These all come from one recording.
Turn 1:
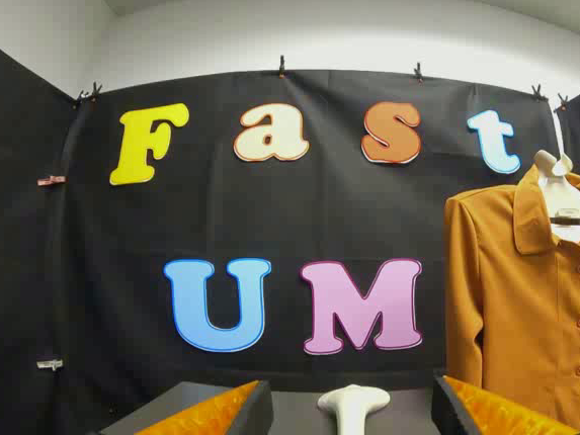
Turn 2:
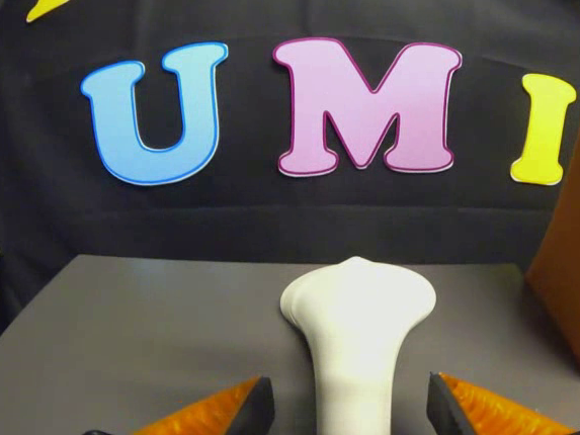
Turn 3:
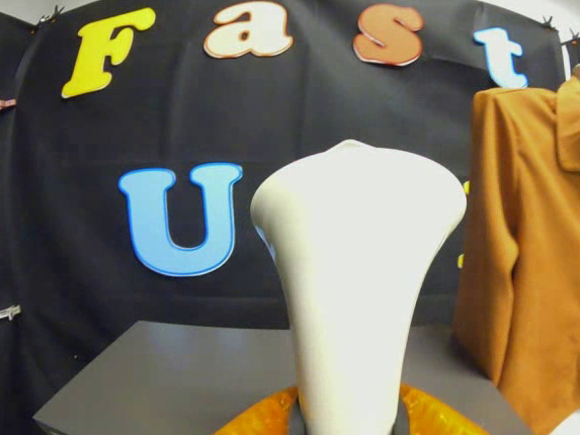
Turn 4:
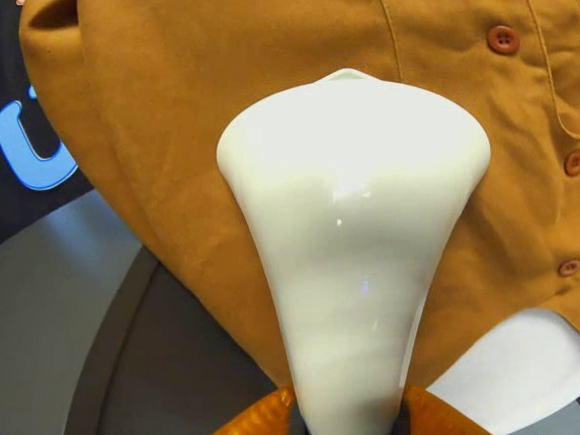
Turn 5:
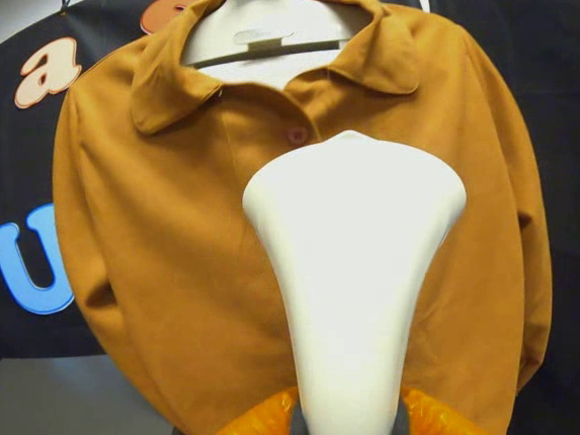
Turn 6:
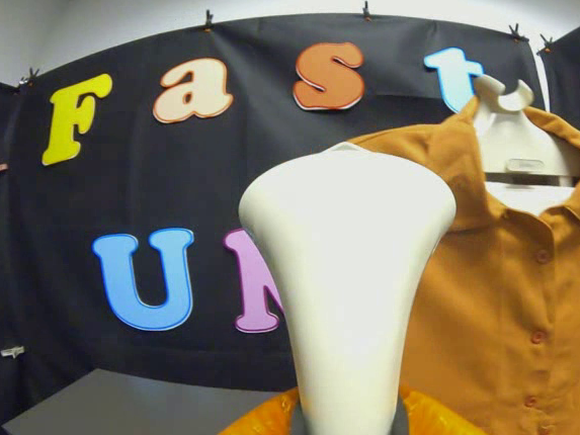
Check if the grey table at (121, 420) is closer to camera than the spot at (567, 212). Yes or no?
No
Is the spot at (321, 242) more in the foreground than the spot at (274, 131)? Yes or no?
Yes
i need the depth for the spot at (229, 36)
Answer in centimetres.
Around 88.9 cm
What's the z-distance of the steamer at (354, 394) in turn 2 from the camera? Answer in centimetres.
Around 14.3 cm
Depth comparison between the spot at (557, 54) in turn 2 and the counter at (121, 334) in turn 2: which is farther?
The spot at (557, 54) in turn 2
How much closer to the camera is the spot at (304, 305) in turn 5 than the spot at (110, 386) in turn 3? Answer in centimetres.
20.8 cm
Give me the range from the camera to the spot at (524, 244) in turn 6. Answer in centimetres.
Around 25.6 cm
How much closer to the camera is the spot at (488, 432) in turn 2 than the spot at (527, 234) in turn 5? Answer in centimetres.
17.6 cm
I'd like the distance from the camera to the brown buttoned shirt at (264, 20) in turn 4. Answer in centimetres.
Around 12.4 cm
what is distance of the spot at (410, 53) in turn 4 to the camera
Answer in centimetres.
Around 12.2 cm
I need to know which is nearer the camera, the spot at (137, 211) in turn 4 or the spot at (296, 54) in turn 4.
The spot at (296, 54) in turn 4
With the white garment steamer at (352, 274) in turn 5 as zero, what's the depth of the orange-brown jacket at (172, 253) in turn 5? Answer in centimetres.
Around 11.6 cm
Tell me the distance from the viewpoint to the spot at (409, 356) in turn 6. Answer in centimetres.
Around 27.3 cm
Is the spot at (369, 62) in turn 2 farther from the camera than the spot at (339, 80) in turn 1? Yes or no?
No
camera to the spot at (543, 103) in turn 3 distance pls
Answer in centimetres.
Around 30.5 cm
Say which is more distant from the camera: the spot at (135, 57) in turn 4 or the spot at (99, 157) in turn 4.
The spot at (99, 157) in turn 4
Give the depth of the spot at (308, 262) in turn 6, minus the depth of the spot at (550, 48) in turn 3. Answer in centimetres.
-71.1 cm
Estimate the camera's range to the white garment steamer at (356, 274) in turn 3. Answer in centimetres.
Around 10.6 cm
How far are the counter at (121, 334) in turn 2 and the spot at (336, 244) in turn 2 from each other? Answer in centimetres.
Around 56.9 cm
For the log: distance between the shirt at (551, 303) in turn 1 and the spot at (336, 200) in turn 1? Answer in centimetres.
Around 71.3 cm
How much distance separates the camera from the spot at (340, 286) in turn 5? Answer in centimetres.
Around 11.0 cm
